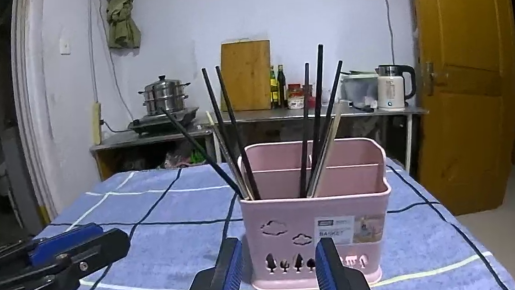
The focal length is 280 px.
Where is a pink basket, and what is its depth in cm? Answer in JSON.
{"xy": [284, 225], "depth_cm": 26.2}
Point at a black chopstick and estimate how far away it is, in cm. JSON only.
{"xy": [249, 173], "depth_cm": 28.6}
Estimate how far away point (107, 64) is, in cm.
144.0
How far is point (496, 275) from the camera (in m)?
0.24
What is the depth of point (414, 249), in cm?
31.9
